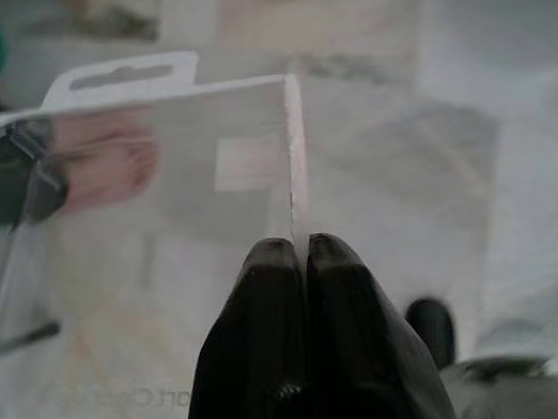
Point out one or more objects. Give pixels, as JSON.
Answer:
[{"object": "clear plastic package", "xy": [132, 211]}]

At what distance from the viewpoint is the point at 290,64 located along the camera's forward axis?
2.364 feet

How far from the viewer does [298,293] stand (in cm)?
6.9

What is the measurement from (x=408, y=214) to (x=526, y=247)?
0.169m

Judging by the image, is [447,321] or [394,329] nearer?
[394,329]

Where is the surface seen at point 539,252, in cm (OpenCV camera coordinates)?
(37.0, 6.2, 62.7)

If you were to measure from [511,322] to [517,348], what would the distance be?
0.037 m

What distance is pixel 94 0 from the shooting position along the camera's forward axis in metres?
0.828

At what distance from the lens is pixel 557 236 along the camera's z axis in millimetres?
627

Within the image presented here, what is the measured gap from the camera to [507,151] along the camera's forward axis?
2.142 ft

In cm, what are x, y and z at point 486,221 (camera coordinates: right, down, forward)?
(30.2, 1.8, 64.2)

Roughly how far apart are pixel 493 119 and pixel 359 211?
242mm

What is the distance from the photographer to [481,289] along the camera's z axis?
2.070ft

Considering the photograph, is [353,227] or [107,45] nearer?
[353,227]

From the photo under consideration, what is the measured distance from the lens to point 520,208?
25.13 inches

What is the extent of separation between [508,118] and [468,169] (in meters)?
0.098

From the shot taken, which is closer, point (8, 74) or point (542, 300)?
point (542, 300)

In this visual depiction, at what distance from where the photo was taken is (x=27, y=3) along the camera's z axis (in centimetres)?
84.0
